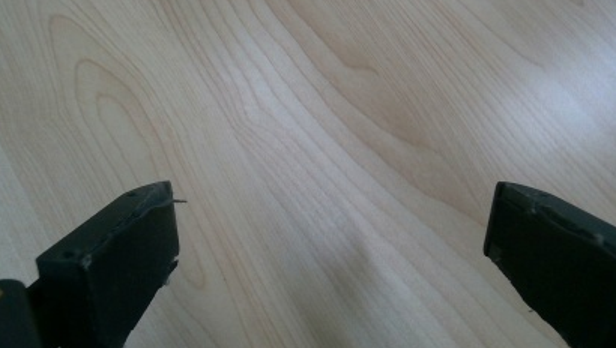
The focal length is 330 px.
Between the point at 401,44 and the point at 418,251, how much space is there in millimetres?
116

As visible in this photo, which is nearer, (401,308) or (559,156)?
(401,308)

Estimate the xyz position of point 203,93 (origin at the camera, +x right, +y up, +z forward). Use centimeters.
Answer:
(-5.2, 4.0, 16.2)

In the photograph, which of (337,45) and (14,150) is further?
(337,45)

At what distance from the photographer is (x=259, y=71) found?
170mm

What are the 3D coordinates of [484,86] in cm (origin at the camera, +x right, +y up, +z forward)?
(10.2, 5.1, 18.8)

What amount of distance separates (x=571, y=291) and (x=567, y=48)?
203 millimetres

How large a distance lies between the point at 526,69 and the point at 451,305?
14.7cm

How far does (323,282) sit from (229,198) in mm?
57

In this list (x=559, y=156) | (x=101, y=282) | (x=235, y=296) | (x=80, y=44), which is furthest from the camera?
(x=559, y=156)

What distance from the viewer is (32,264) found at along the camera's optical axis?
0.430 feet

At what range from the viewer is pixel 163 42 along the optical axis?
0.545 feet

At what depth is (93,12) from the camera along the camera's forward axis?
16.5 cm

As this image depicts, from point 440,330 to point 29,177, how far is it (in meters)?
0.20

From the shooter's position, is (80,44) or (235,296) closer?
(235,296)

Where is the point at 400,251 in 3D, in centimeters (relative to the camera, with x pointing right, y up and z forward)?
(4.4, -3.7, 15.5)

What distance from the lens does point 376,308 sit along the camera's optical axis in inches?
5.77

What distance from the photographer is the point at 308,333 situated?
139 millimetres

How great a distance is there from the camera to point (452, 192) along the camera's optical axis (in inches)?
6.58

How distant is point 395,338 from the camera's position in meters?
0.14

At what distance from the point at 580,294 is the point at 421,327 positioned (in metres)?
0.09

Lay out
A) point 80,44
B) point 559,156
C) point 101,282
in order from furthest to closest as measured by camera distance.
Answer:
point 559,156 → point 80,44 → point 101,282

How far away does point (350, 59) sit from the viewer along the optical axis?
18.0 centimetres
